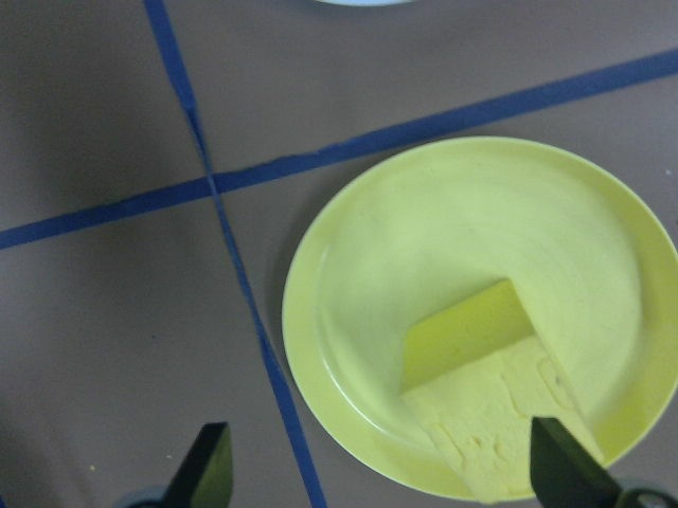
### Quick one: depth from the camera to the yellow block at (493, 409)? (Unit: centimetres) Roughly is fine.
20 centimetres

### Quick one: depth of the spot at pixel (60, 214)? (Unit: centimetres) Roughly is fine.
28 centimetres

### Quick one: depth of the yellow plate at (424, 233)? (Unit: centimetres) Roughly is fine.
25 centimetres

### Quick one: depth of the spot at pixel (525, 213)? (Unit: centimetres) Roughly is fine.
23 centimetres

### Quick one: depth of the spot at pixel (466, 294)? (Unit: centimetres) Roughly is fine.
25 centimetres

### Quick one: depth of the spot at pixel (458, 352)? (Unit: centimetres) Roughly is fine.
21 centimetres

